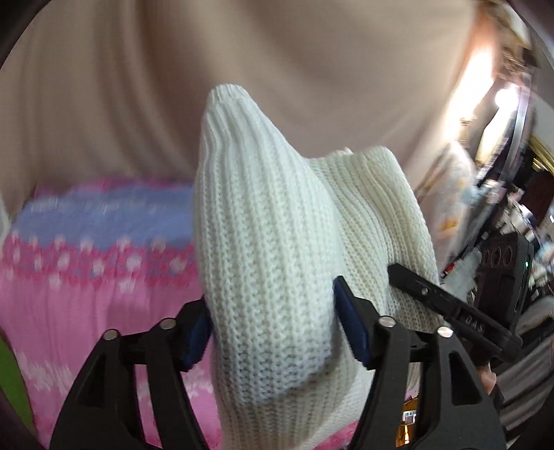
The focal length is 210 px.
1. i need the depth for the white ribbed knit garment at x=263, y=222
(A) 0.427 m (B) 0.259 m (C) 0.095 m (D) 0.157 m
(C)
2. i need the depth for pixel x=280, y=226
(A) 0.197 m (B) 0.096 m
(B)
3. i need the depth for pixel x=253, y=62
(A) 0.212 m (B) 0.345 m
(B)
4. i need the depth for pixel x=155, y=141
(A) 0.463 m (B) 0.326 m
(A)
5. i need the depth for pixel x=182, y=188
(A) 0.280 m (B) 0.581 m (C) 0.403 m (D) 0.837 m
(B)
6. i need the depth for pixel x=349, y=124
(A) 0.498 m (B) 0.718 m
(A)
